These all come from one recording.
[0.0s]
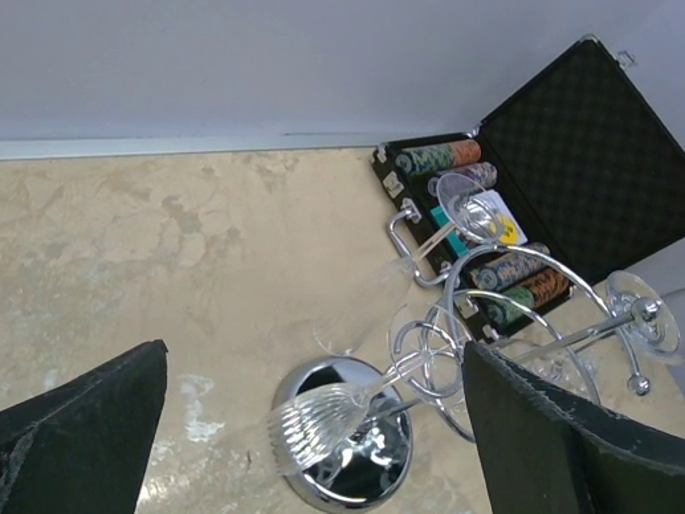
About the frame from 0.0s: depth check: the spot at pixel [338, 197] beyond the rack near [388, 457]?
yes

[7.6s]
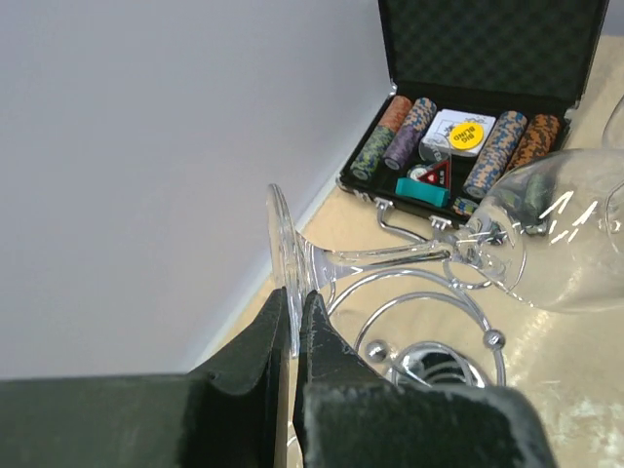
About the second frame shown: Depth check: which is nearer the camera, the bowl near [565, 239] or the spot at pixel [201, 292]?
bowl near [565, 239]

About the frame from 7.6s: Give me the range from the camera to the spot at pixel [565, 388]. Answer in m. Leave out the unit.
0.421

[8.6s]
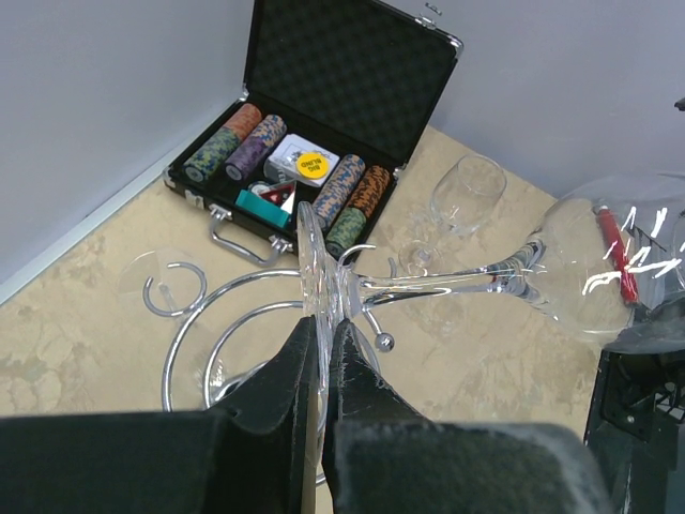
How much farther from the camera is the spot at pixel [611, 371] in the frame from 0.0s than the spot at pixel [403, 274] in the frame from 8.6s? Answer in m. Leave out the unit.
0.136

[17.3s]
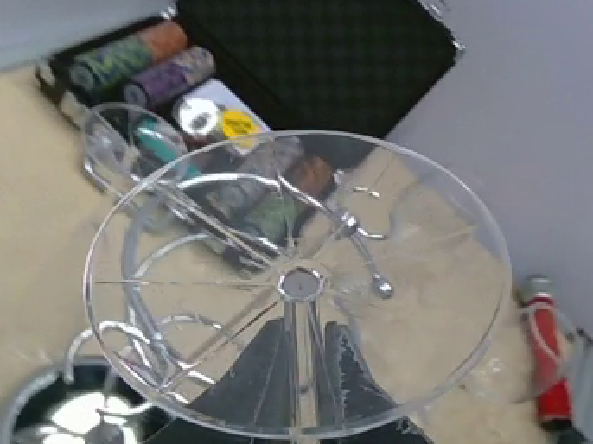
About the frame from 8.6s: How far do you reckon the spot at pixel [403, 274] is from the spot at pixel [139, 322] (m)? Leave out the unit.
0.361

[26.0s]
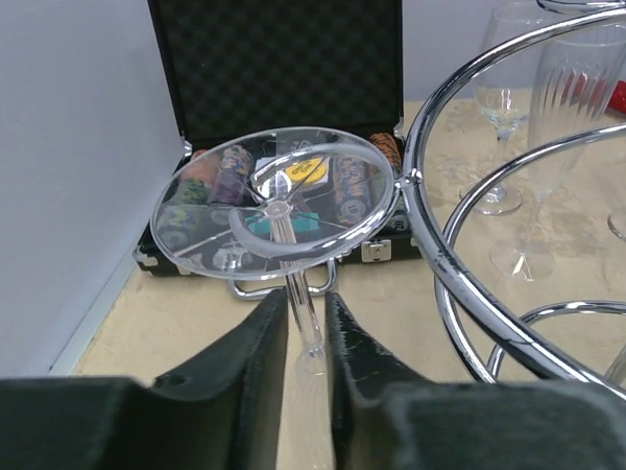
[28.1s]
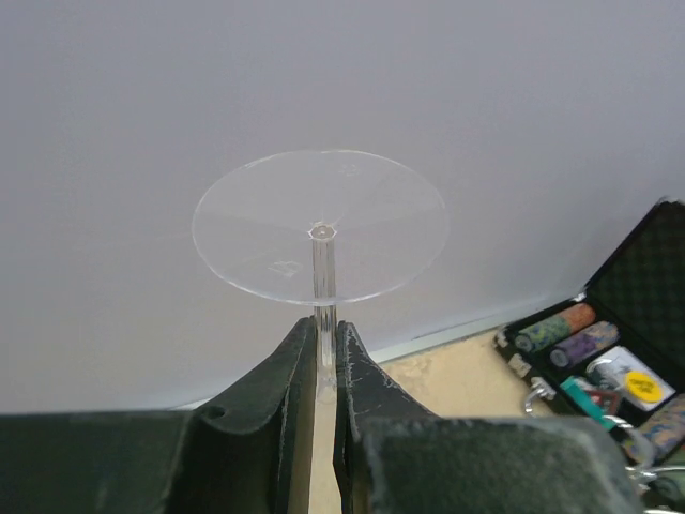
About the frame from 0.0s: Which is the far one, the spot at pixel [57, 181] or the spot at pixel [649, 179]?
spot at pixel [649, 179]

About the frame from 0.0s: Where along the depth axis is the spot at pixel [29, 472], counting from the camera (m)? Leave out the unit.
0.080

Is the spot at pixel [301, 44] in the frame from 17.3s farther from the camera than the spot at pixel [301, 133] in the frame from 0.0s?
yes

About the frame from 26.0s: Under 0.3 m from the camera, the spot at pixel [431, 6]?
no

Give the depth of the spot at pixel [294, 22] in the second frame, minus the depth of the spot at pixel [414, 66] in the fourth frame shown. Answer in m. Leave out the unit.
-0.222

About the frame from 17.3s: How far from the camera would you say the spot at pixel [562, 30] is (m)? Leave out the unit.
0.827

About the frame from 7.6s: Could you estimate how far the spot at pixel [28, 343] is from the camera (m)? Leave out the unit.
0.456

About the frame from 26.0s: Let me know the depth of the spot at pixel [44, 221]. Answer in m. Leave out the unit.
0.377

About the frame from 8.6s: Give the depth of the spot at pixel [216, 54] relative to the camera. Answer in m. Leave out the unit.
0.645

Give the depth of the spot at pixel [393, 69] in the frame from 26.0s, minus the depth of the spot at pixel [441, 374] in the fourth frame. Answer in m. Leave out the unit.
0.424

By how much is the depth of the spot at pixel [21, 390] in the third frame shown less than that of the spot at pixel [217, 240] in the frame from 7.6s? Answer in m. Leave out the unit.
0.155

